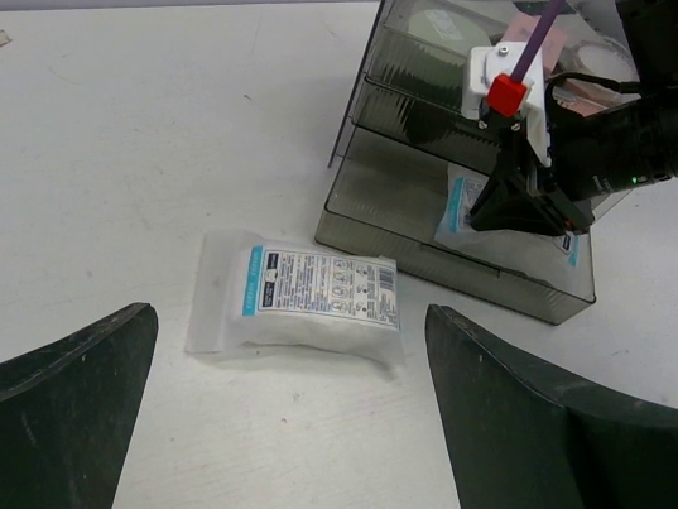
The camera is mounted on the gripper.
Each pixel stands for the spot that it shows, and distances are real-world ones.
How far is the spot at pixel (359, 138) away from the spot at pixel (282, 281)? -> 20.8 cm
Give the depth of the spot at pixel (248, 305) relative to the camera. -> 37.0 cm
Tell me how far into the scene the spot at pixel (429, 224) sits, measured from the camera. -> 49.3 cm
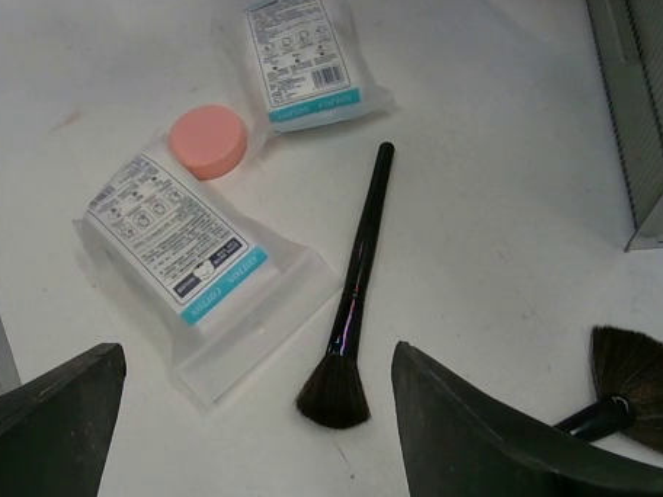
How far is the spot at pixel (269, 378) away from the spot at pixel (541, 291)? -> 16.4 cm
Give the depth of the spot at pixel (111, 12) relative to the camera. -> 51.5 cm
Tell me how far into the scene the spot at pixel (231, 291) sits, measured from the camera. -> 32.6 cm
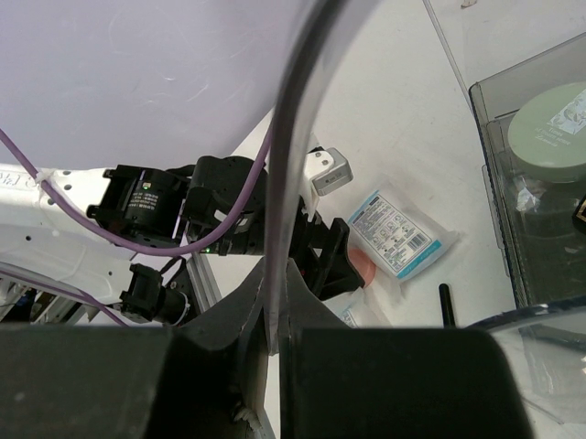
How far is the spot at pixel (155, 187) away from the spot at pixel (422, 193)? -> 33.2 cm
Give the depth of the spot at pixel (564, 290) relative to the camera. -> 23.1 cm
Tell me how far into the scene the spot at pixel (472, 91) sits, measured from the camera. -> 30.3 cm
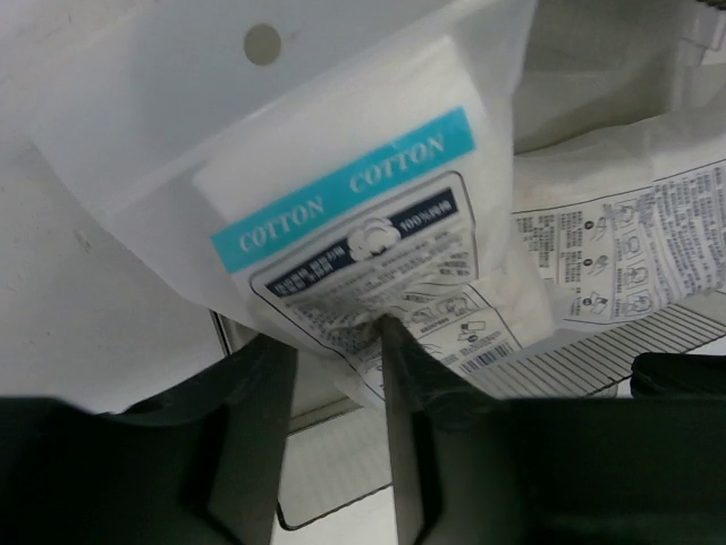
How far is the spot at pixel (255, 405) away from the spot at pixel (295, 352)? -> 5.6 cm
Give the depth of the spot at pixel (295, 352) relative to the camera. -> 14.9 cm
Tell me how far into the scene the spot at pixel (466, 520) sits, measured from the camera. -> 5.2 cm
